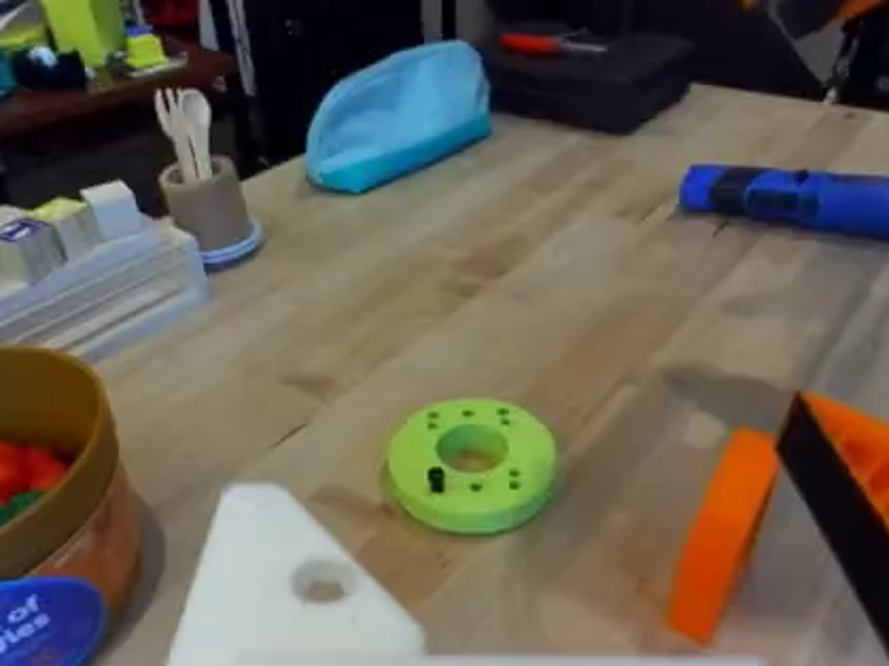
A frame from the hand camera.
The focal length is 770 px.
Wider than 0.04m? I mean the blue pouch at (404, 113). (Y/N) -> Y
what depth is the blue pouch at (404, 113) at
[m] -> 0.730m
